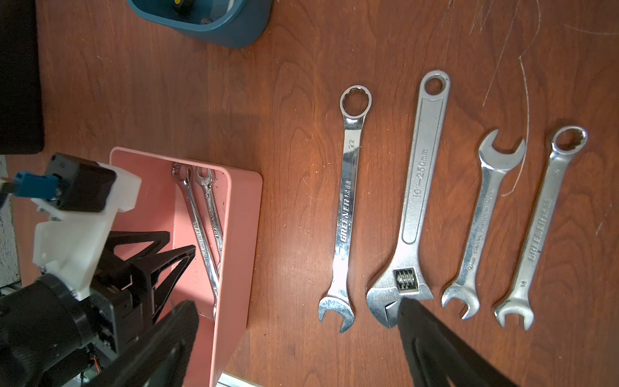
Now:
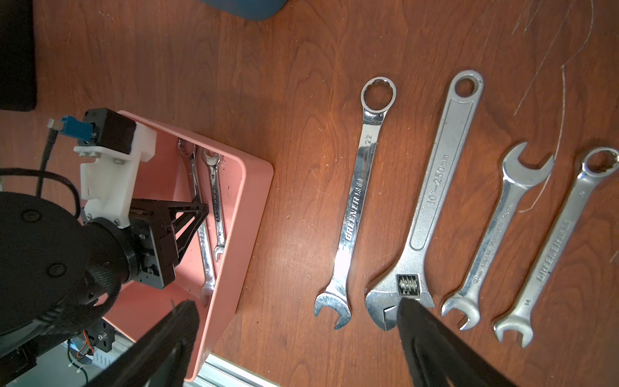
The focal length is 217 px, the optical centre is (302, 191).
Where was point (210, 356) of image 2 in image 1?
[222, 376]
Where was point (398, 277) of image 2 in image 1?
[395, 272]
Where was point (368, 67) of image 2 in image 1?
[344, 78]
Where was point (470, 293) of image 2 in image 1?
[467, 281]
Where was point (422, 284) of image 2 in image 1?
[419, 277]
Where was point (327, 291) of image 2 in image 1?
[329, 295]
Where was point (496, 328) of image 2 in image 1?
[497, 313]
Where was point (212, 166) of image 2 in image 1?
[206, 186]
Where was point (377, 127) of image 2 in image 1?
[358, 131]
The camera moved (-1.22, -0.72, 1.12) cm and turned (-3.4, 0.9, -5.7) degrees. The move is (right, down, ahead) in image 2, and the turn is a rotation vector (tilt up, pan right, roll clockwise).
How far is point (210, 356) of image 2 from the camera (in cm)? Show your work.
Match in image 1: (222, 376)
Lens distortion: small, but non-square pixels can throw off triangulation
Depth by eye: about 33.0 cm
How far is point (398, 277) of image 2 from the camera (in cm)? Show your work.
Match in image 1: (395, 272)
Lens distortion: small, but non-square pixels can throw off triangulation
Depth by eye: about 22.1 cm
